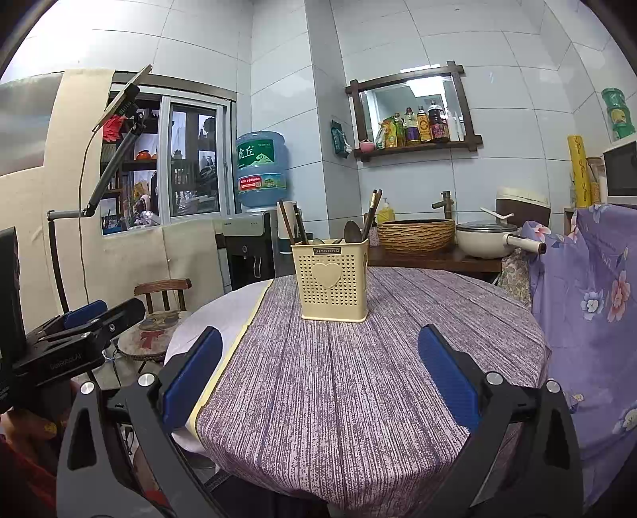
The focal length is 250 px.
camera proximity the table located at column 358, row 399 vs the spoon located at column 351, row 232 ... The table.
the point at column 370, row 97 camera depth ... 51.1 in.
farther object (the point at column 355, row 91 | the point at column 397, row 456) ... The point at column 355, row 91.
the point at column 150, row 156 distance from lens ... 39.2 in.
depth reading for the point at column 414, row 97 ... 45.3 in.
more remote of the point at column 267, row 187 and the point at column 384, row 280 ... The point at column 267, row 187.
